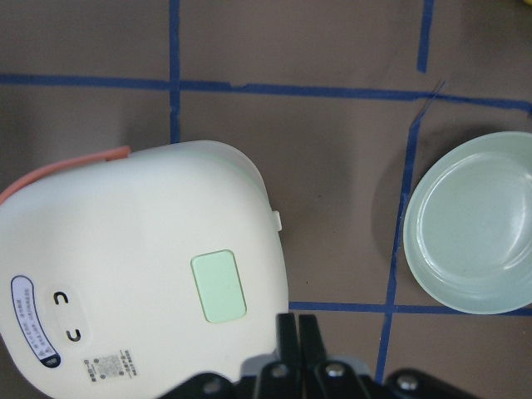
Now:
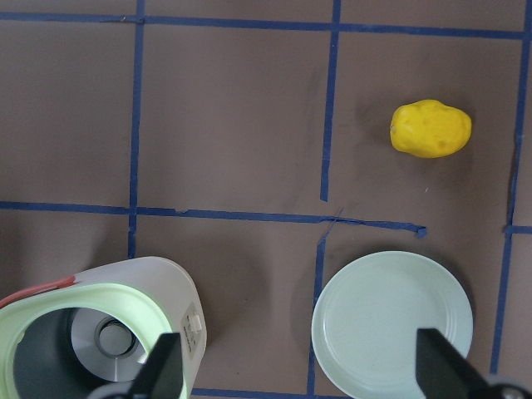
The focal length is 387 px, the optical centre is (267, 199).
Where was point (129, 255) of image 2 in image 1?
[172, 141]
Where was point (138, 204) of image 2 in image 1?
[181, 77]
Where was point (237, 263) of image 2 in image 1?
[309, 153]
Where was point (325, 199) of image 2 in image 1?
[423, 70]
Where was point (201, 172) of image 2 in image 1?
[265, 31]
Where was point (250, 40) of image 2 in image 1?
out of view
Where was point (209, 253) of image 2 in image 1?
[274, 141]
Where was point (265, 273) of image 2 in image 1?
[343, 164]
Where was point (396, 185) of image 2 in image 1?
[513, 51]
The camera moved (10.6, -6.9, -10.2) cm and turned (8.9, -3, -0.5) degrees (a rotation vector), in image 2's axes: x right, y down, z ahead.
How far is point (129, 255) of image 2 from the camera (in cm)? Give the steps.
Same point in image 1: (172, 141)
Lens distortion: small
Corrected for the turn = (172, 141) rotated by (-8.9, 3, 0.5) degrees = (194, 201)
Disparity in x = 194 - 129 = 65 px
Pixels from centre = 194 - 267 = -73 px
Depth = (focal length × move right - pixels from centre × move ahead) / disparity = (387 × 10.6 - (-73) × (-10.2)) / 65 = (4102.2 - 744.6) / 65 = 3357.6 / 65 = 51.7 cm
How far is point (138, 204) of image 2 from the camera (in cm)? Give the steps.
Same point in image 1: (181, 77)
Lens distortion: small
Corrected for the turn = (181, 77) rotated by (-8.9, 3, 0.5) degrees = (205, 141)
Disparity in x = 205 - 138 = 67 px
Pixels from centre = 205 - 267 = -62 px
Depth = (focal length × move right - pixels from centre × move ahead) / disparity = (387 × 10.6 - (-62) × (-10.2)) / 67 = (4102.2 - 632.4) / 67 = 3469.8 / 67 = 51.8 cm
